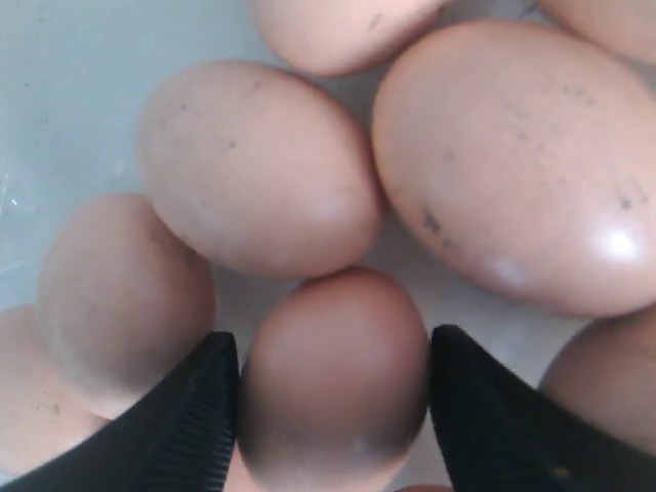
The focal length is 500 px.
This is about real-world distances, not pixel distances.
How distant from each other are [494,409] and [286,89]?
0.066m

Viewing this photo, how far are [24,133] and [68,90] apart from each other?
0.025 m

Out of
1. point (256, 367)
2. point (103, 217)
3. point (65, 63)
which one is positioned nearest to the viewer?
point (256, 367)

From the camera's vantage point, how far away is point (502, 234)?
7.7cm

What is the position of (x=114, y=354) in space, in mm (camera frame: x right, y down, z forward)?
(-49, 29, 116)

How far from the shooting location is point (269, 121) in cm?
9.1

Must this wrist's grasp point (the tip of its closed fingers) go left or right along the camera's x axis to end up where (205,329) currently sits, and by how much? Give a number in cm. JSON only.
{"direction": "left", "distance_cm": 3.1}

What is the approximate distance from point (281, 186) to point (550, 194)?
0.044 meters

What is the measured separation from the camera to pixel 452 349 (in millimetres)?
103

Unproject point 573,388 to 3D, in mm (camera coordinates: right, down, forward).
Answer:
(40, 27, 83)

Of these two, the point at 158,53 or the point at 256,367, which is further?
the point at 158,53

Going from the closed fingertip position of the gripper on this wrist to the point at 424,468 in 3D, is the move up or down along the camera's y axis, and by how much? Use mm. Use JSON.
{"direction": "down", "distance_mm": 36}

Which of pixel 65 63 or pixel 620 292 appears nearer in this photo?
pixel 620 292

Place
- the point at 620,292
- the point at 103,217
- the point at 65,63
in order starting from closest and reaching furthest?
the point at 620,292 < the point at 103,217 < the point at 65,63

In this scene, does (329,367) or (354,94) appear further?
(354,94)

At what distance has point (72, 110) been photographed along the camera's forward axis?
6.22 inches

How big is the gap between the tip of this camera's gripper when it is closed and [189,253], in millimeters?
45

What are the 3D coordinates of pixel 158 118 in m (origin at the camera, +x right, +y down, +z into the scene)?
(-0.032, -0.021, 0.097)

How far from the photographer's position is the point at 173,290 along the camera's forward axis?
0.118m

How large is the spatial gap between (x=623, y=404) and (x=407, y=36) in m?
0.067

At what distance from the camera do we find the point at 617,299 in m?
0.078

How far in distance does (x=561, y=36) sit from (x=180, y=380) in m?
0.085

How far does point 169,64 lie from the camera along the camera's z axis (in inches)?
5.59

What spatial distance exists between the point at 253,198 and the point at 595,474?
2.55 inches

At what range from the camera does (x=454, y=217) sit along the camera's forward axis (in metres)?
0.079

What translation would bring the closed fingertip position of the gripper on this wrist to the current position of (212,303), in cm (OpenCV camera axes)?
(-3.0, -1.4, 0.8)

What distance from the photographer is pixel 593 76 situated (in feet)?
0.239
